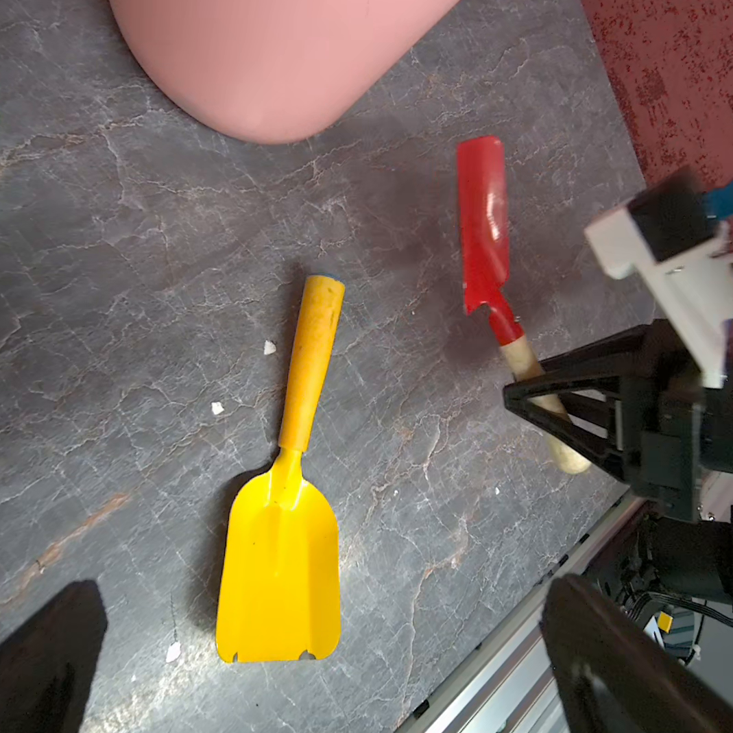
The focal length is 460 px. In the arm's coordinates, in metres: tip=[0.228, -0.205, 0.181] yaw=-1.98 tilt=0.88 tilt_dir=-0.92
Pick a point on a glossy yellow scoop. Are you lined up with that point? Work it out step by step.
Glossy yellow scoop: pixel (281, 617)
Spot straight below the gripper: (154, 524)
Error right in the image ≈ 0.066 m
Error up in the image ≈ -0.047 m
Image right, in the arm's axes = (cos(yaw), sin(yaw)) = (cos(-1.98), sin(-1.98)) = (-0.398, -0.917)
Image up, in the arm's axes = (-sin(yaw), cos(yaw)) = (0.917, -0.398)
Move = error right × image right + error up × image up = 0.066 × (-0.398, -0.917) + (-0.047) × (0.917, -0.398) = (-0.069, -0.042) m
New position = tip + move = (0.228, -0.205) + (-0.069, -0.042) = (0.159, -0.247) m
Length of the move = √((-0.069)² + (-0.042)²) = 0.081 m
Lined up (within 0.02 m)? 0.081 ≥ 0.02, so no
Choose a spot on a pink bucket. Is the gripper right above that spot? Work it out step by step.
Pink bucket: pixel (267, 22)
Spot straight below the gripper: (154, 524)
Error right in the image ≈ 0.010 m
Error up in the image ≈ 0.206 m
Image right, in the arm's axes = (cos(yaw), sin(yaw)) = (cos(-1.98), sin(-1.98)) = (-0.398, -0.917)
Image up, in the arm's axes = (-sin(yaw), cos(yaw)) = (0.917, -0.398)
Move = error right × image right + error up × image up = 0.010 × (-0.398, -0.917) + 0.206 × (0.917, -0.398) = (0.185, -0.091) m
New position = tip + move = (0.228, -0.205) + (0.185, -0.091) = (0.413, -0.296) m
Length of the move = √(0.185² + (-0.091)²) = 0.206 m
Lined up (within 0.02 m)? 0.206 ≥ 0.02, so no
